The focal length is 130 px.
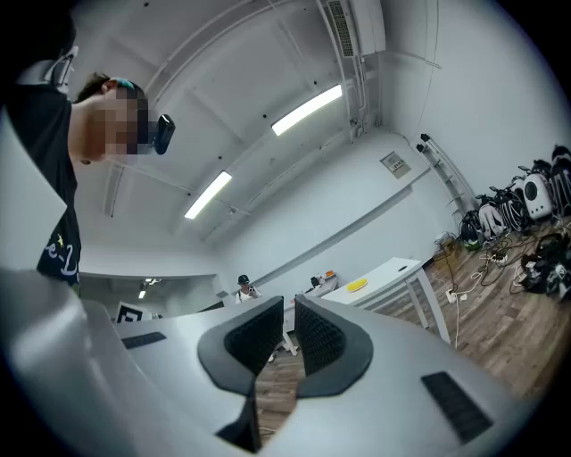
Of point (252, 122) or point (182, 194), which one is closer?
point (252, 122)

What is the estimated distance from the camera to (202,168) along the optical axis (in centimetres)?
219.5

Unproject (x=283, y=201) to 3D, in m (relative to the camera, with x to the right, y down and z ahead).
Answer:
(-0.073, -0.636, 3.205)

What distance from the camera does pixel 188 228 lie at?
3.191 m

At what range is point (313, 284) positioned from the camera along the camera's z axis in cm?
241.5

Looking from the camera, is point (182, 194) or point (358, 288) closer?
point (358, 288)

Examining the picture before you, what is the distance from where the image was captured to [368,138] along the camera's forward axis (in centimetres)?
258.5

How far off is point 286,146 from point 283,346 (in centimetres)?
389.0

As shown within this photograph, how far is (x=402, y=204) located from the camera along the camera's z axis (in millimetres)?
2158

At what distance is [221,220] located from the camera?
3.432m

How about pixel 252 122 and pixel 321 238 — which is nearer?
pixel 252 122

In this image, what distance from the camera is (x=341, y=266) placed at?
2495 millimetres

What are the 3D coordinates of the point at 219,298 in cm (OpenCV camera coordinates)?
(-200.5, 214.4, 356.2)

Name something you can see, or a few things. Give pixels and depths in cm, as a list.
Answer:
- corn cob (355,286): 92.2 cm

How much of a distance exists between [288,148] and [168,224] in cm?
344.9

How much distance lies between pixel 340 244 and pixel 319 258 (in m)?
0.509

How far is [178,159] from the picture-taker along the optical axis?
1809mm

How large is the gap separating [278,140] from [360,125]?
76.35 inches
